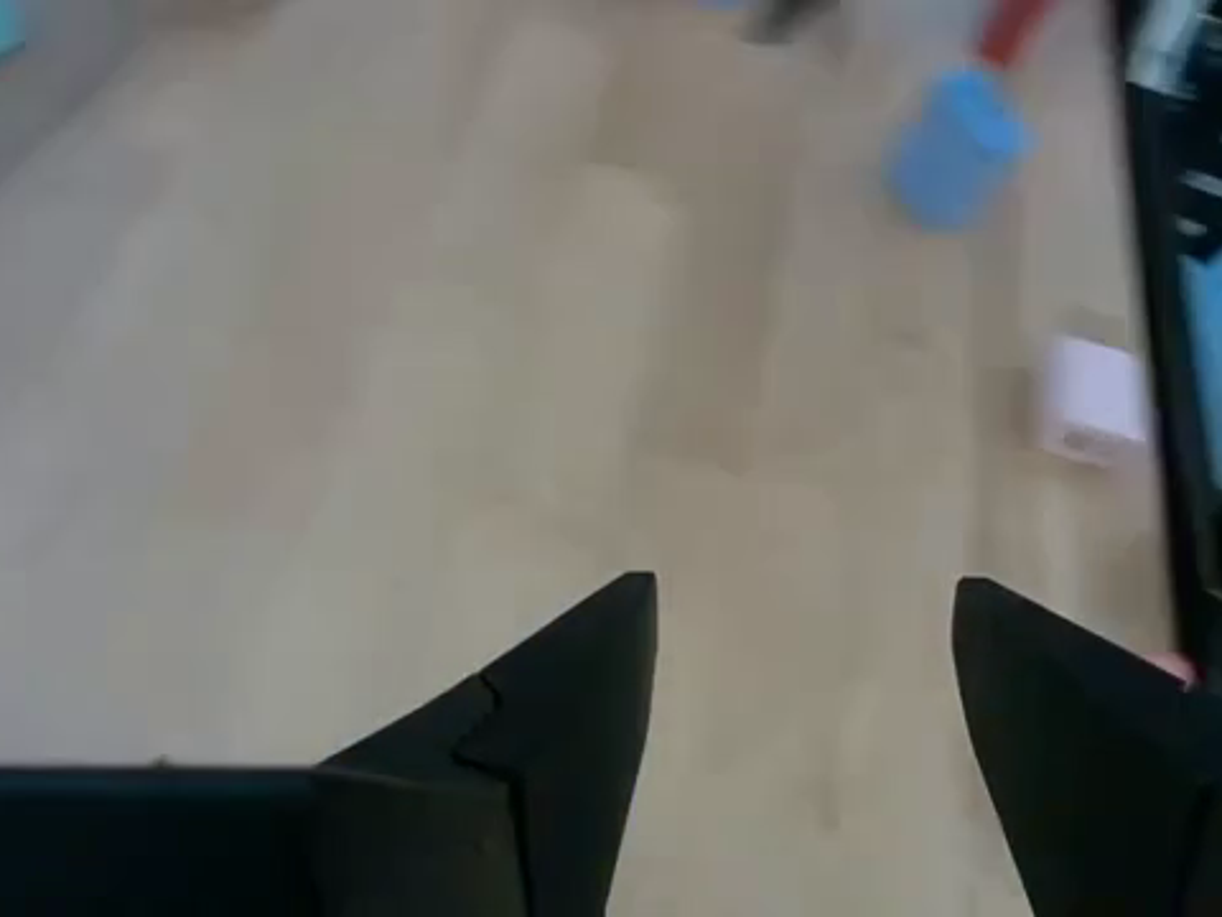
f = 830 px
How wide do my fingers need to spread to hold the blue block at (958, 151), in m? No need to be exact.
0.05
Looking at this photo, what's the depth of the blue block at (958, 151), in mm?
354
